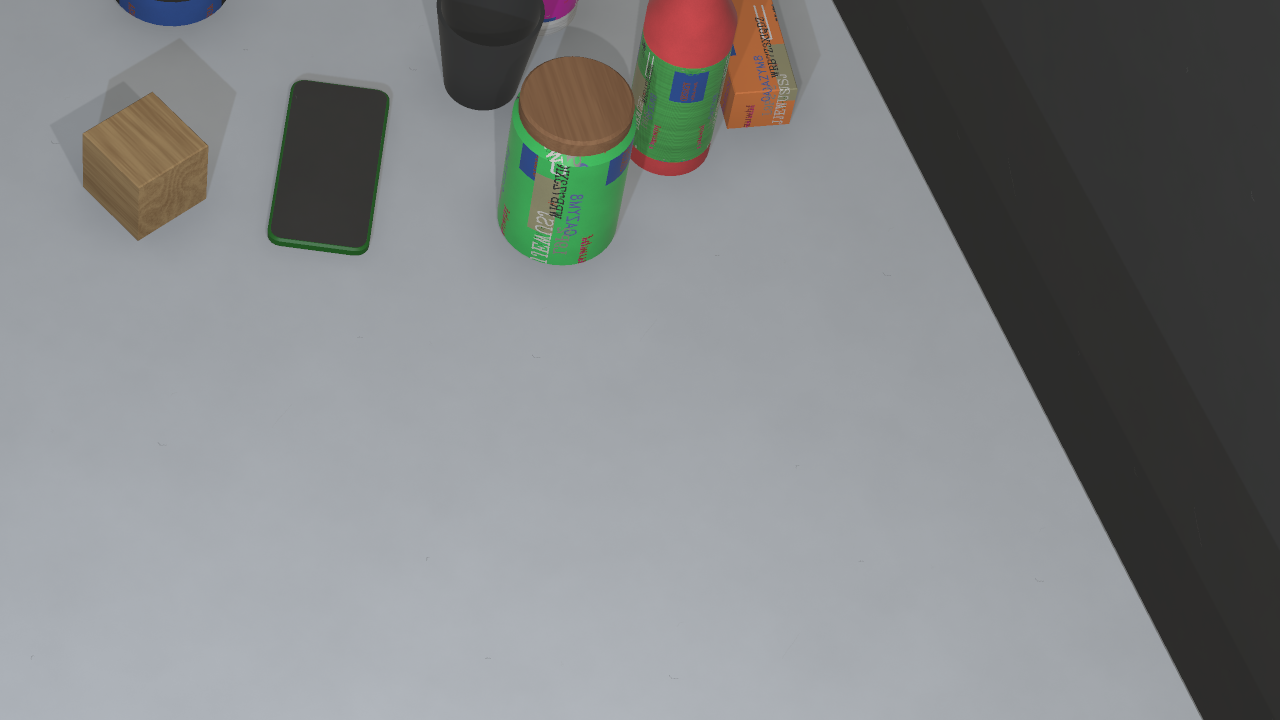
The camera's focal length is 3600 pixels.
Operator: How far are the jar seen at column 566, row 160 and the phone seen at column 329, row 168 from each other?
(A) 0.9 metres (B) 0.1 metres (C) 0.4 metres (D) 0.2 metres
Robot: (D) 0.2 metres
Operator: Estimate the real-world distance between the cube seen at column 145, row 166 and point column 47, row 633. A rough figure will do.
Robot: 0.3 metres
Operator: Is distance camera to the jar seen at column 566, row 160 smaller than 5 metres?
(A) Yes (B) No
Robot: (A) Yes
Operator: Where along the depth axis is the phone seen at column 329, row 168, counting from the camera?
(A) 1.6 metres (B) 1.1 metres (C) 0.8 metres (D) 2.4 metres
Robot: (D) 2.4 metres
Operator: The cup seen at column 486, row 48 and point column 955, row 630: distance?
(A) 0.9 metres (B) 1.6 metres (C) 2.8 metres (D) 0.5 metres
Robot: (D) 0.5 metres
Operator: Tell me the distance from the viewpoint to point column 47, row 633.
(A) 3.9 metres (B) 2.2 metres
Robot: (B) 2.2 metres
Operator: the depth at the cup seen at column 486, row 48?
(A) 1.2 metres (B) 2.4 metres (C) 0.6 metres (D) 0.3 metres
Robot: (B) 2.4 metres
